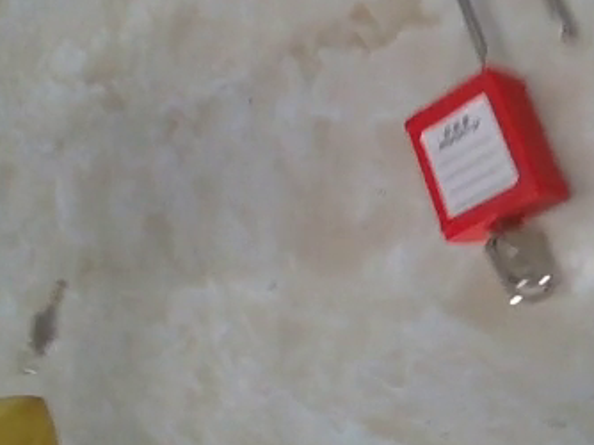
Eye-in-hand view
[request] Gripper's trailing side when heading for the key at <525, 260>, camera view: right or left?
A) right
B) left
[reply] B
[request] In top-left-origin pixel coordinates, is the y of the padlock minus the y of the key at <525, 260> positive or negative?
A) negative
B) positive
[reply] A
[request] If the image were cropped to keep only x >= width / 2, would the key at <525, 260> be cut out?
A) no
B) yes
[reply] A
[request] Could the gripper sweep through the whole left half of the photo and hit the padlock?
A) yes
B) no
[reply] B
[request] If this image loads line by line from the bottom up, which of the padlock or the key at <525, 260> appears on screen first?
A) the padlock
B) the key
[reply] B
